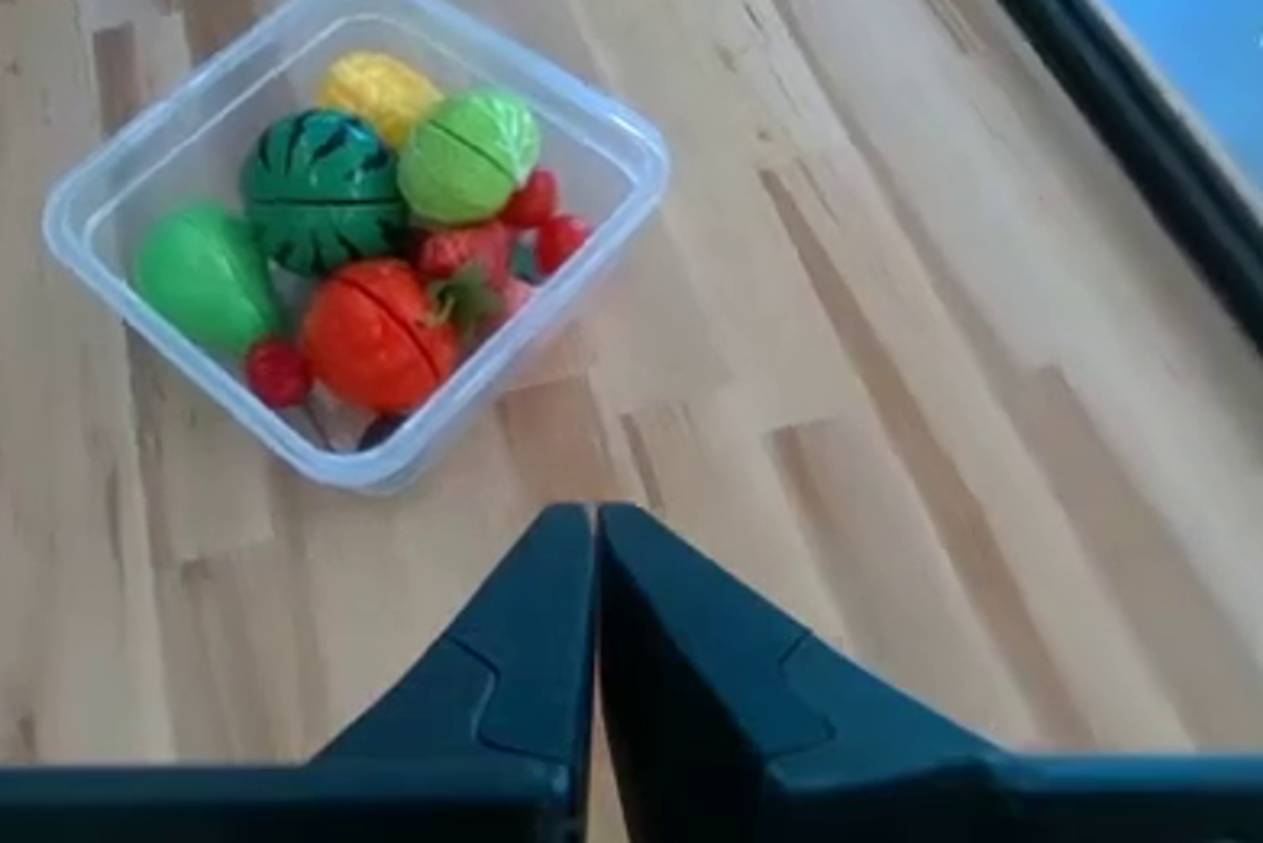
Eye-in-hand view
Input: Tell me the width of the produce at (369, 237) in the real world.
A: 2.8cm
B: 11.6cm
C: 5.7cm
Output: C
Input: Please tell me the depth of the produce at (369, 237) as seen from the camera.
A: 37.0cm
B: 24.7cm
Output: A
